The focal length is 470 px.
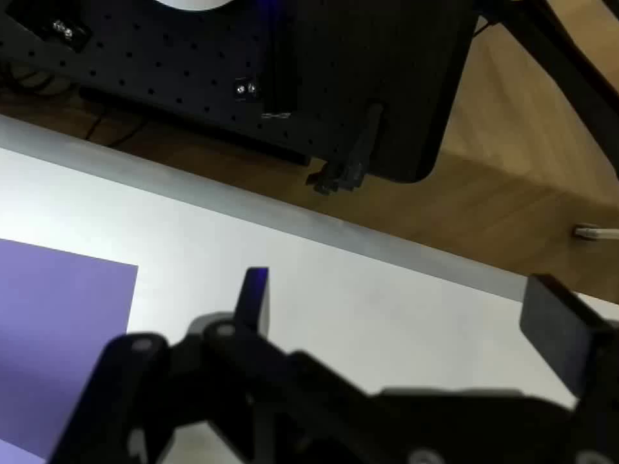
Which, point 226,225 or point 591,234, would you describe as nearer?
point 226,225

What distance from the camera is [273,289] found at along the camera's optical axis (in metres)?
0.574

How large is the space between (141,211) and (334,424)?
507 millimetres

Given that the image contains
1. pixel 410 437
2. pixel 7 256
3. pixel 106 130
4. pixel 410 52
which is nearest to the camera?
pixel 410 437

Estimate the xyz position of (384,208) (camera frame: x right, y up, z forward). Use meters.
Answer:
(0.270, 0.085, 1.700)

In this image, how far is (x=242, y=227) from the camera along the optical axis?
56.2 centimetres

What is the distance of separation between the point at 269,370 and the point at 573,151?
6.605 ft

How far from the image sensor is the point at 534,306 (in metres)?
0.154

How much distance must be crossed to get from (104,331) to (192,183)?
0.201m

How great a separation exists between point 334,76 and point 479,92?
1.322 meters

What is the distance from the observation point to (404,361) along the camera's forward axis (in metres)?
0.609

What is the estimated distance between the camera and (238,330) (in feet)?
0.380

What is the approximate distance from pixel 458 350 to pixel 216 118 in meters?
0.427

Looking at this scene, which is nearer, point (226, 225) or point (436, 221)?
point (226, 225)

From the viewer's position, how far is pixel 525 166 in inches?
69.94

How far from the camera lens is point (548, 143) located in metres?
1.783

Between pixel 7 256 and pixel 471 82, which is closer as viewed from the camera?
pixel 7 256

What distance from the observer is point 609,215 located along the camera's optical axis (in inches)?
72.72

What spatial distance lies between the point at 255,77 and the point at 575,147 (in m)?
1.646

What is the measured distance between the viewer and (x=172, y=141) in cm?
153.6

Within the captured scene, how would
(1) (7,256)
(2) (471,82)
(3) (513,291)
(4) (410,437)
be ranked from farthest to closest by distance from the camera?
(2) (471,82) → (3) (513,291) → (1) (7,256) → (4) (410,437)

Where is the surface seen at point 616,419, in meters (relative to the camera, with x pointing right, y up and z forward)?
(0.052, -0.032, 0.080)

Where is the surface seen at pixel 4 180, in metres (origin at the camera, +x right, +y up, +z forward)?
(-0.333, 0.056, 0.518)
